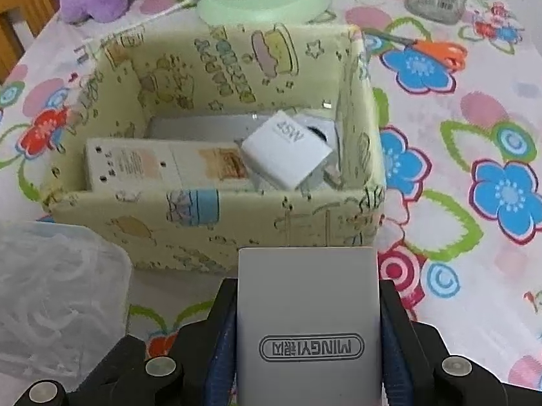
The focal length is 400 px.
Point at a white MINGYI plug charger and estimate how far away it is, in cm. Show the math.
Location: (283, 152)
Opposite edges: (261, 174), (307, 128)
Size in pixels = √((307 - 261)² + (174 - 128)²) = 65 px
Physical size ≈ 4.8 cm
Distance from the camera = focal length × physical size / size in pixels = 400 × 4.8 / 65 = 29.5 cm
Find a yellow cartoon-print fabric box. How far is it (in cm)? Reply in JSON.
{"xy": [200, 70], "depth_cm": 29.8}
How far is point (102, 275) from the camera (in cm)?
12.0
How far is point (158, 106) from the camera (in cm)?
32.8
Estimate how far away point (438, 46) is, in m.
0.42
